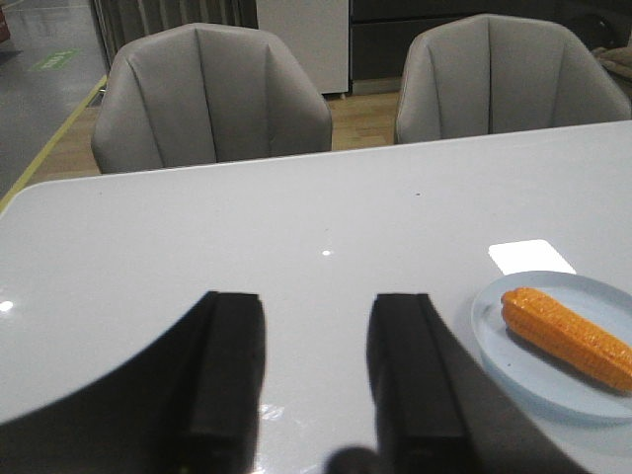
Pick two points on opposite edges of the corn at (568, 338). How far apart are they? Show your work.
True span ≈ 4.2 cm
Edge pixels: (558, 356), (582, 317)
Apparent span = √((582 - 558)² + (356 - 317)²) = 46 px
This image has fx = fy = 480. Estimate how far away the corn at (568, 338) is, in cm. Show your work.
Distance from the camera = focal length × true span / apparent span = 480 × 4.2 / 46 = 43.8 cm
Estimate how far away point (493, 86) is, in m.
1.060
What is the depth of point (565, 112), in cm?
101.7
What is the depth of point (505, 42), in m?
1.040
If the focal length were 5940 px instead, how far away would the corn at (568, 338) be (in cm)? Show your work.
Distance from the camera = focal length × true span / apparent span = 5940 × 4.2 / 46 = 542.3 cm
